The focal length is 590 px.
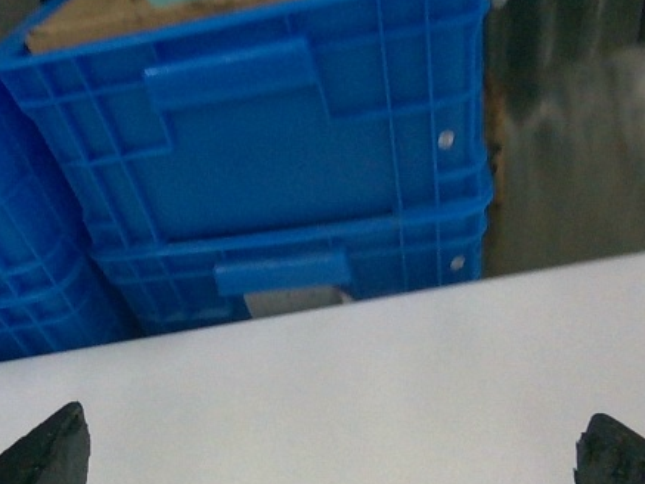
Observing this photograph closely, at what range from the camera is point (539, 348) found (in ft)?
1.27

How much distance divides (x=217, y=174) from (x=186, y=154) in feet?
0.09

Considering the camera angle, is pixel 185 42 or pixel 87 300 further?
pixel 87 300

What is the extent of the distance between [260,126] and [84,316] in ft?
0.71

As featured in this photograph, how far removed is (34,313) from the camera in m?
0.45

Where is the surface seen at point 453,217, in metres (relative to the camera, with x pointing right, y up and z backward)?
(0.092, 0.017, -0.430)

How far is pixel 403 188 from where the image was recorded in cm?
43.1

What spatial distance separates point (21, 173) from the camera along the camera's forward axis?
408mm

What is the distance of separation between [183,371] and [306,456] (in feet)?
0.39

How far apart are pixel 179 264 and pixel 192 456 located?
16.0 centimetres

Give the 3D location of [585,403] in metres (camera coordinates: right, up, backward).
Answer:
(0.154, -0.095, -0.350)

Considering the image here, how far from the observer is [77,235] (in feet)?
1.52

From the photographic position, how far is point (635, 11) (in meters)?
1.62

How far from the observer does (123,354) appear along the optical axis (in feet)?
1.45

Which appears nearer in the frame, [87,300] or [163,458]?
[163,458]

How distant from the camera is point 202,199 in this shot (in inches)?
17.05

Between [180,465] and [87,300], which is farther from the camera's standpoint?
[87,300]

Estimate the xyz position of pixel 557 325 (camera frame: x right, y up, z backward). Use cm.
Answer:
(15.4, -5.6, -39.8)

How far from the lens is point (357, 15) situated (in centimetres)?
35.7

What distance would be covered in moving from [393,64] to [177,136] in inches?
5.85

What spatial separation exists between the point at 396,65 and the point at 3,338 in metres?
0.37
